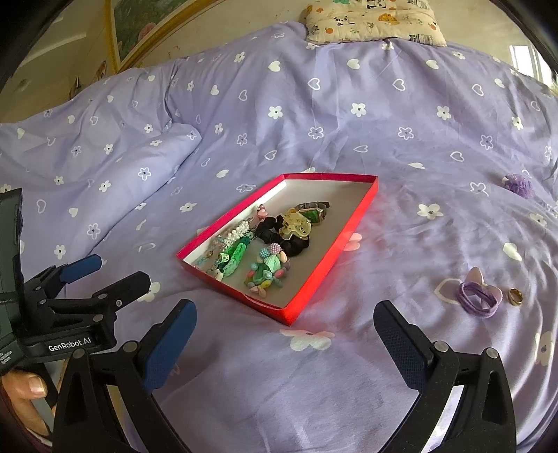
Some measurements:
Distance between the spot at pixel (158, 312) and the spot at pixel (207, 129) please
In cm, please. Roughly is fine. 71 centimeters.
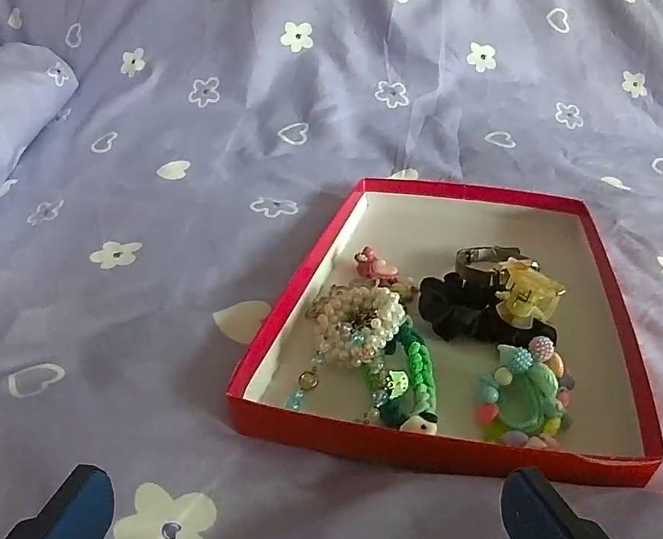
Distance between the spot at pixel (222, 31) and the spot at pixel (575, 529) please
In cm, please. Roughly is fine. 63 centimeters.
